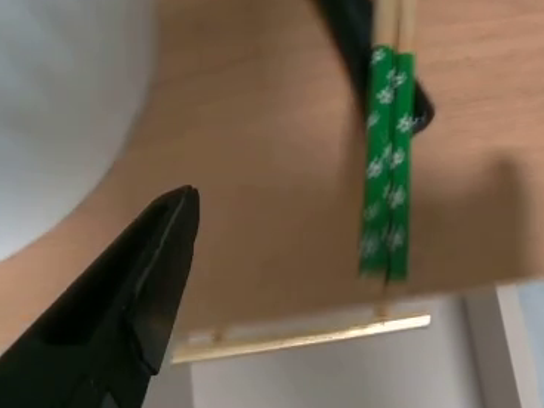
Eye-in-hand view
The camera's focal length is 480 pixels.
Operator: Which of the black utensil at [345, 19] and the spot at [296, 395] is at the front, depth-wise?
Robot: The black utensil at [345, 19].
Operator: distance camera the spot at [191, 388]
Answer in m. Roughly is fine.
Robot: ~0.51 metres.
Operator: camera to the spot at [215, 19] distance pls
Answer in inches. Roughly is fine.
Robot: ~7 inches.
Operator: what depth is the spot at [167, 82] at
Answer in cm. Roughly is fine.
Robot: ~18 centimetres.
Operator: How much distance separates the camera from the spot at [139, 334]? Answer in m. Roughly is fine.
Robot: ~0.09 metres.
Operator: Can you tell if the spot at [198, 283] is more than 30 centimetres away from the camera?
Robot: No.
